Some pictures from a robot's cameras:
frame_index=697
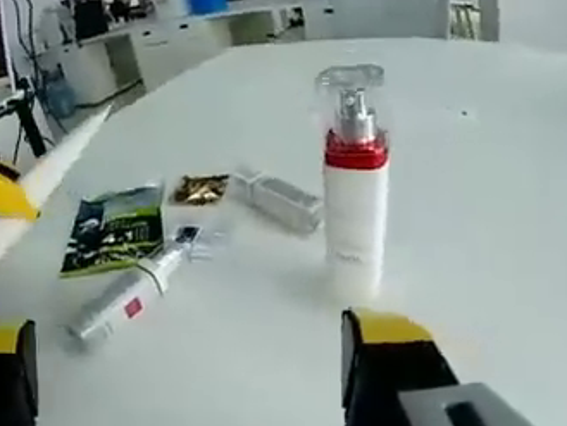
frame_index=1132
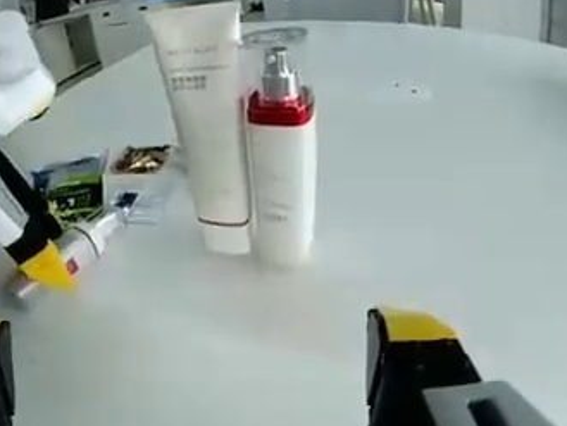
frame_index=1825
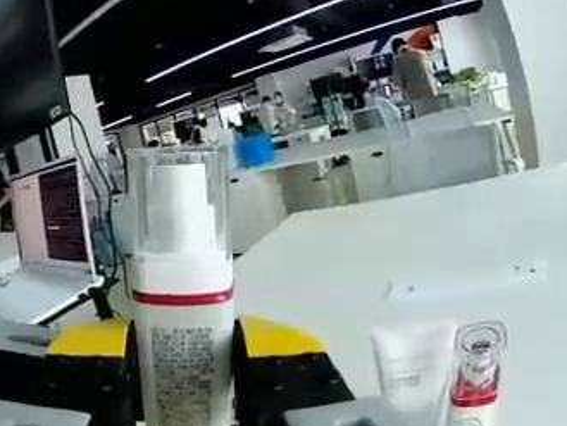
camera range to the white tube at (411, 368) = 229mm
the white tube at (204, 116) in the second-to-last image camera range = 216mm
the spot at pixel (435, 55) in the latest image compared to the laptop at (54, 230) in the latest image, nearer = The laptop at (54, 230) in the latest image
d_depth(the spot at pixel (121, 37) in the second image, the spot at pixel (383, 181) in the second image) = 2092mm
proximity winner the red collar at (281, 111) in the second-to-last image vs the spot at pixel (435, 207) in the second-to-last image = The red collar at (281, 111) in the second-to-last image
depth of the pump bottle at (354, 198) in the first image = 213mm
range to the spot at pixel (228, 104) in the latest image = 5127mm
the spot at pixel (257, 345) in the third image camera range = 94mm
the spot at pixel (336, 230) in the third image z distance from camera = 1012mm
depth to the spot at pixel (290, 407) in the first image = 209mm
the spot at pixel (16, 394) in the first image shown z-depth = 61mm
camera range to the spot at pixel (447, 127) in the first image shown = 482mm
